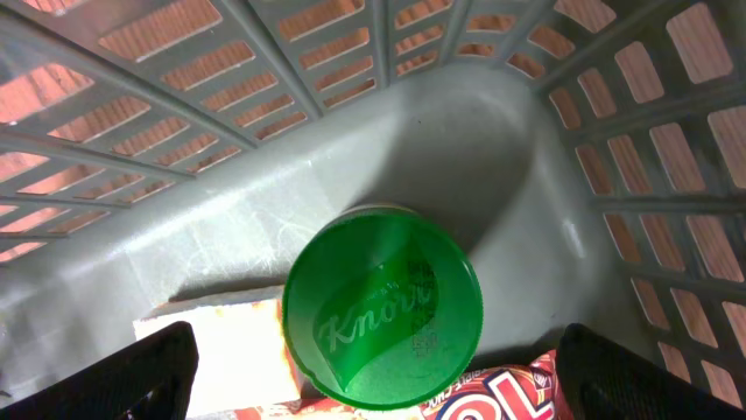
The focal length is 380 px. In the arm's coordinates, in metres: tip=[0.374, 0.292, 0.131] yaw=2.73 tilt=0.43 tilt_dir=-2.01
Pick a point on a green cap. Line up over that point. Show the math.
Green cap: at (381, 299)
Where the gripper would land: (371, 314)
Offset right in the picture ≈ 0.002 m
Offset up in the picture ≈ 0.005 m
Picture right, in the arm's axes = (cos(yaw), sin(yaw)) = (cos(2.73), sin(2.73)) = (-0.916, 0.400)
Picture up, in the arm's axes = (-sin(yaw), cos(yaw)) = (-0.400, -0.916)
Move = offset right × picture right + offset up × picture up = 0.002 × (-0.916, 0.400) + 0.005 × (-0.400, -0.916) = (-0.004, -0.004) m
New position = tip + move = (0.374, 0.292) + (-0.004, -0.004) = (0.370, 0.288) m
Distance to move = √((-0.004)² + (-0.004)²) = 0.006 m
Lined up to begin with (within 0.02 m)? 0.006 < 0.02, so yes
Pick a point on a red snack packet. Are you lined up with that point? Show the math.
Red snack packet: at (511, 392)
Where the gripper would land: (371, 314)
Offset right in the picture ≈ 0.071 m
Offset up in the picture ≈ -0.060 m
Picture right, in the arm's axes = (cos(yaw), sin(yaw)) = (cos(2.73), sin(2.73)) = (-0.916, 0.400)
Picture up, in the arm's axes = (-sin(yaw), cos(yaw)) = (-0.400, -0.916)
Move = offset right × picture right + offset up × picture up = 0.071 × (-0.916, 0.400) + (-0.060) × (-0.400, -0.916) = (-0.041, 0.083) m
New position = tip + move = (0.374, 0.292) + (-0.041, 0.083) = (0.333, 0.375) m
Distance to move = √((-0.041)² + 0.083²) = 0.093 m
Lined up (within 0.02 m)? 0.093 ≥ 0.02, so no
